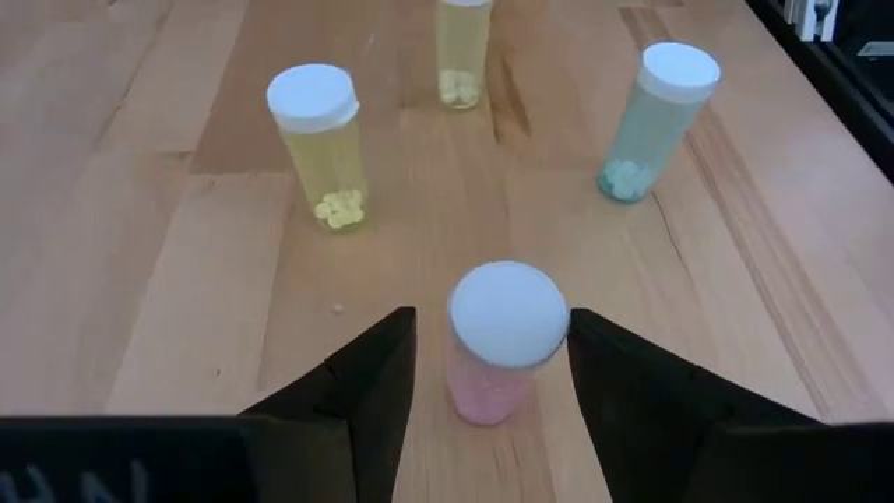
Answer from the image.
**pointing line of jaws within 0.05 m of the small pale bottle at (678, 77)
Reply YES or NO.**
NO.

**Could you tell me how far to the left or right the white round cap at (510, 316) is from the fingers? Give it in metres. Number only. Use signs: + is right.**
0.003

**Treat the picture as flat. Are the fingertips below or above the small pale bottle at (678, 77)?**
Below.

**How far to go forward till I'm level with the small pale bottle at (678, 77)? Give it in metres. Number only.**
0.065

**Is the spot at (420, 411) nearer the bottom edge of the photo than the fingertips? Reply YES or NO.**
YES.

